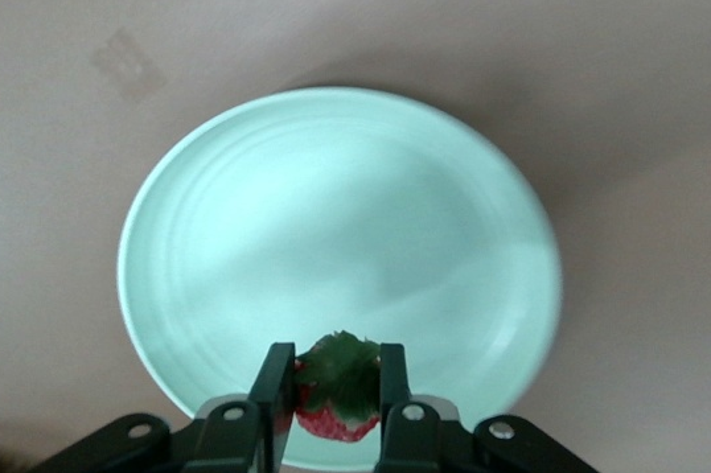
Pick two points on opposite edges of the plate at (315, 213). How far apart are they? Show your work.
Actual span ≈ 19.6 cm
Edges: (120, 244), (558, 265)
Span in the image = sqrt((558 - 120)^2 + (265 - 244)^2) = 439 px
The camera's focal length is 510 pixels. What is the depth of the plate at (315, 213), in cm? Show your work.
Distance = focal length * actual span / span in the image = 510 * 19.6 / 439 = 22.8 cm
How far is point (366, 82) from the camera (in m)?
0.23
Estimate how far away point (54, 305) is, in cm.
26.8
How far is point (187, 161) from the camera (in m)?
0.22
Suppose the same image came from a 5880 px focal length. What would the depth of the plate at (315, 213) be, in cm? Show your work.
Distance = focal length * actual span / span in the image = 5880 * 19.6 / 439 = 262.5 cm
